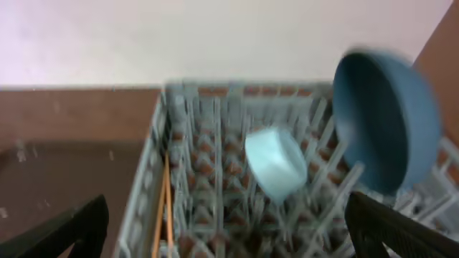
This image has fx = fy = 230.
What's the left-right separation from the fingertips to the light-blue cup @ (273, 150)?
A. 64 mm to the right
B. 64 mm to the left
A. 64 mm to the right

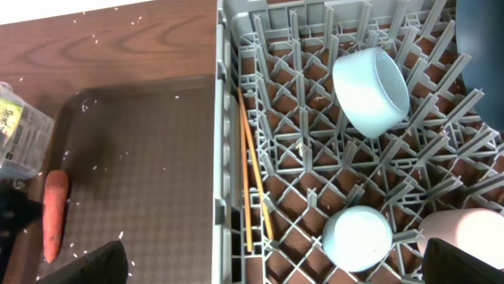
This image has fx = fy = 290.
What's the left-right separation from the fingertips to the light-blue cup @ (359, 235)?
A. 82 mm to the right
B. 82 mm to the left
A. 82 mm to the right

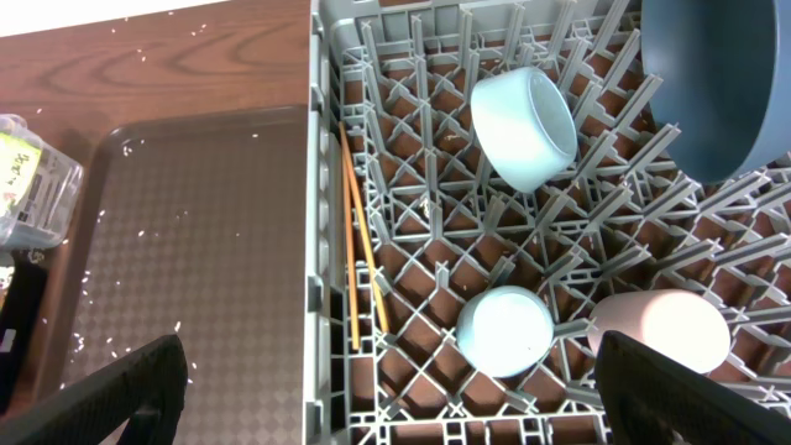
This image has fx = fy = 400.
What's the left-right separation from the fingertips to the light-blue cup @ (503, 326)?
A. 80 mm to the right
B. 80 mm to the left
A. 80 mm to the right

